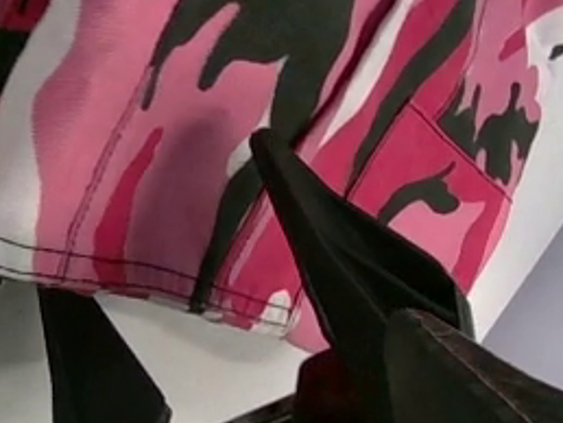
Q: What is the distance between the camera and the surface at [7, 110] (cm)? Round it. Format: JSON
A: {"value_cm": 19}
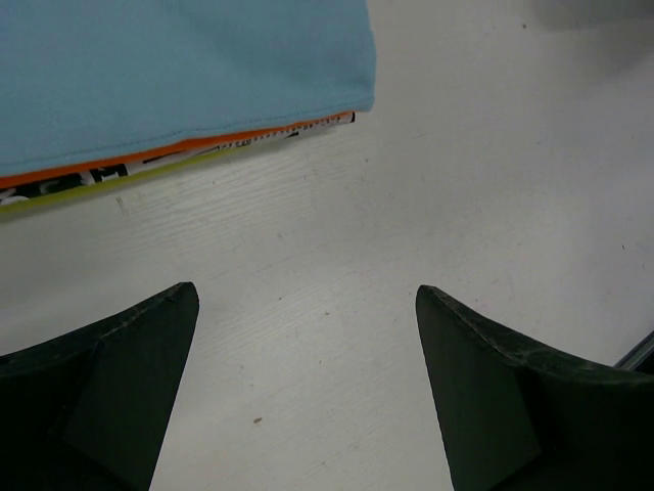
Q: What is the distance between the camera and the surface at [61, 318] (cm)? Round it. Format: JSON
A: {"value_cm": 27}
